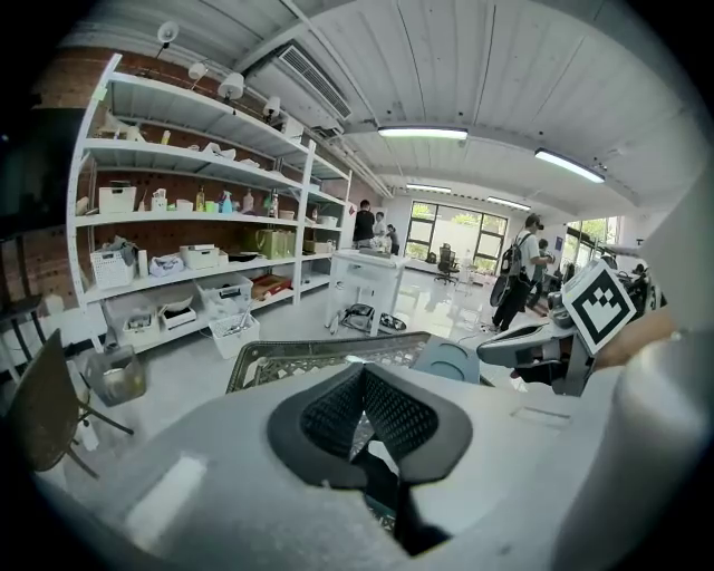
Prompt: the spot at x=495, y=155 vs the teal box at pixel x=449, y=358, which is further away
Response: The spot at x=495, y=155

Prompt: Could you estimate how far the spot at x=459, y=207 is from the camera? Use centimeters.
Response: 476.0cm

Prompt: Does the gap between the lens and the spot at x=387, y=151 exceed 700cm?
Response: No

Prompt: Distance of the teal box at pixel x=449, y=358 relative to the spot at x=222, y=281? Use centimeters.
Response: 195.8cm

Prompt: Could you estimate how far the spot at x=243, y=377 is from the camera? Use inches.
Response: 12.3in

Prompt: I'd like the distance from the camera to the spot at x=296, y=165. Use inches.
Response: 82.3in

